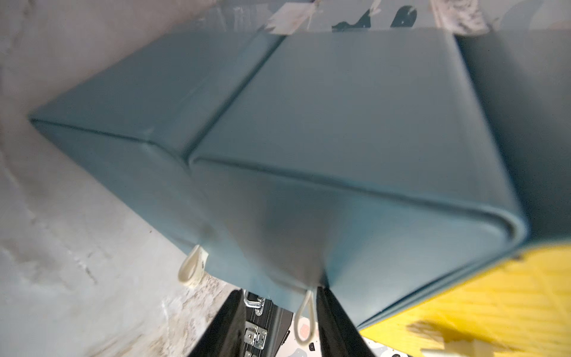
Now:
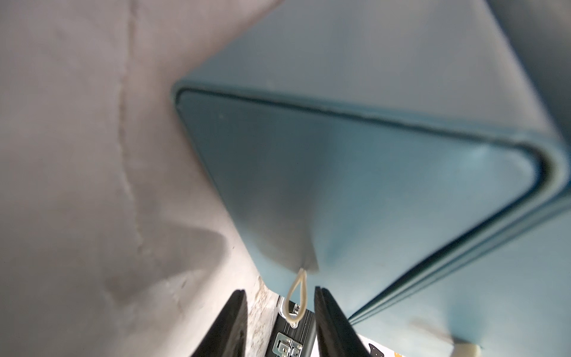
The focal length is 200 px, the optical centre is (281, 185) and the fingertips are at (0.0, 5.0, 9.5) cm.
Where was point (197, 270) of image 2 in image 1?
[105, 245]
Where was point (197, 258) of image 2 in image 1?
[102, 236]
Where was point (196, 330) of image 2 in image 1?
[115, 295]
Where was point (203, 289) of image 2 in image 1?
[117, 263]
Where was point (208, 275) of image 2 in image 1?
[120, 252]
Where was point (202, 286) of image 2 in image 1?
[115, 260]
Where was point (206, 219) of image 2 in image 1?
[106, 206]
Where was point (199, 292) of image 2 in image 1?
[112, 264]
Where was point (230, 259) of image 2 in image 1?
[148, 240]
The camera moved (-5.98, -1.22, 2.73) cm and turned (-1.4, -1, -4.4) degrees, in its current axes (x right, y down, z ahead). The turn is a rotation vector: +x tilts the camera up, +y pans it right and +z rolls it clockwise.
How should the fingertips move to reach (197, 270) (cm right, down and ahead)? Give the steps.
In image 1: (105, 245)
Lens distortion: small
Without the rotation = (105, 245) rotated by (1.4, 1, 4.4) degrees = (108, 226)
Shift in x = 108 − 197 = -89 px
Pixels from centre = 108 − 281 = -173 px
Depth = (focal length × move right − pixels from centre × move ahead) / shift = (200 × (-5.98) − (-173) × 2.73) / (-89) = (-1196 − (-472.29)) / (-89) = -723.71 / (-89) = 8.1 cm
Right of the camera ≈ -3.4 cm
Down from the camera ≈ 3.2 cm
From the fingertips = (right, down, depth) − fingertips = (-3.4, 3.2, 8.1) − (0.0, 5.0, 9.5) = (-3.4, -1.8, -1.4) cm
Between the fingers? no
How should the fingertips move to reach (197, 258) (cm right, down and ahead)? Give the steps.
In image 1: (102, 236)
Lens distortion: small
Without the rotation = (102, 236) rotated by (1.4, 1, 4.4) degrees = (106, 217)
Shift in x = 106 − 197 = -91 px
Pixels from centre = 106 − 281 = -175 px
Depth = (focal length × move right − pixels from centre × move ahead) / shift = (200 × (-5.98) − (-175) × 2.73) / (-91) = (-1196 − (-477.75)) / (-91) = -718.25 / (-91) = 7.9 cm
Right of the camera ≈ -3.3 cm
Down from the camera ≈ 2.7 cm
From the fingertips = (right, down, depth) − fingertips = (-3.3, 2.7, 7.9) − (0.0, 5.0, 9.5) = (-3.3, -2.3, -1.6) cm
Between the fingers? no
